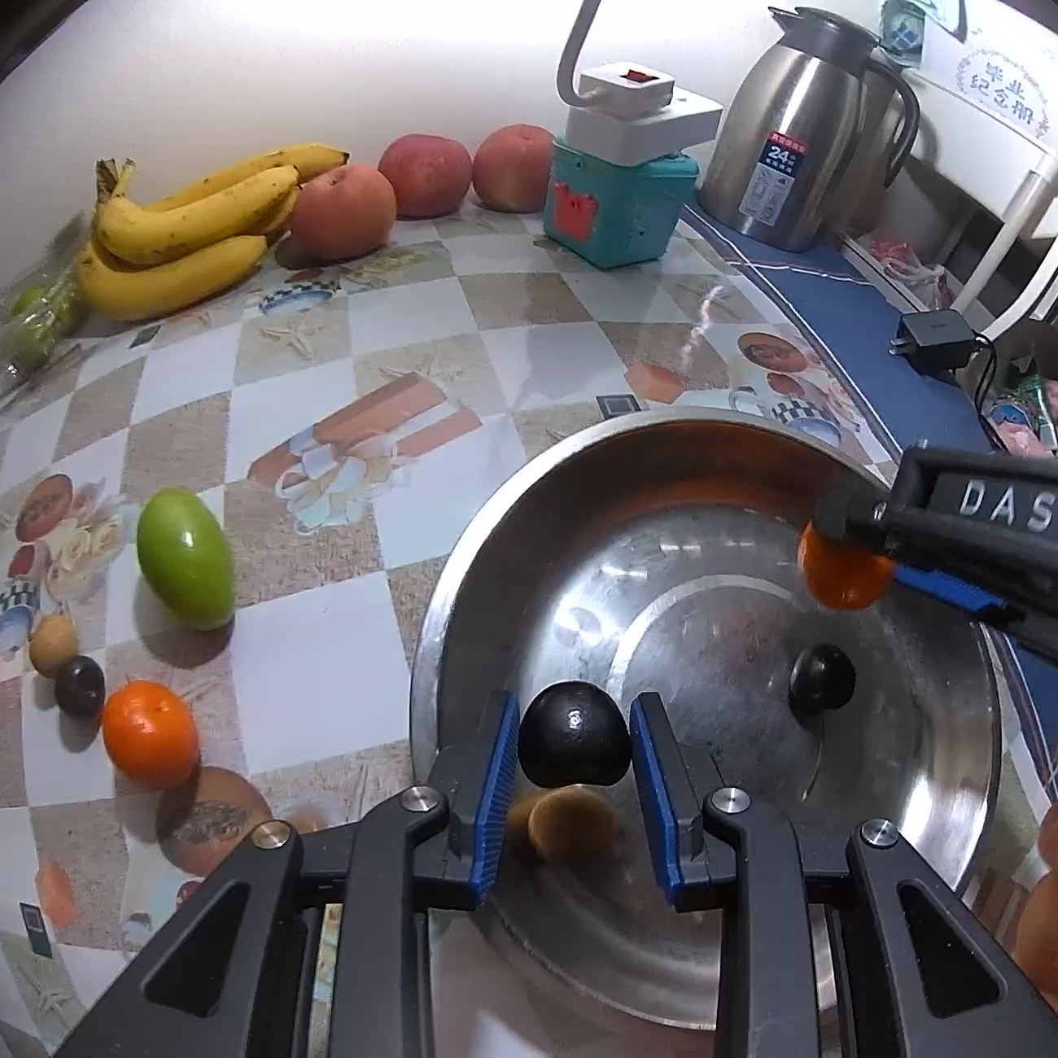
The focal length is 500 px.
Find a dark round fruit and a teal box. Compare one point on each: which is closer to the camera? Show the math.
Dark round fruit: at (574, 732), depth ≈ 11.1 cm
Teal box: at (617, 212), depth ≈ 25.1 cm
Comparison: 11.1 < 25.1
Closer to the camera: dark round fruit
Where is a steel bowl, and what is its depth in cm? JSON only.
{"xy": [926, 781], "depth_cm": 16.5}
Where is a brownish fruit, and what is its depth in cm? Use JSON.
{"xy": [570, 821], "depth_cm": 13.1}
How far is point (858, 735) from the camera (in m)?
0.176
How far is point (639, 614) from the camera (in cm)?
18.5
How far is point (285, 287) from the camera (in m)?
0.240
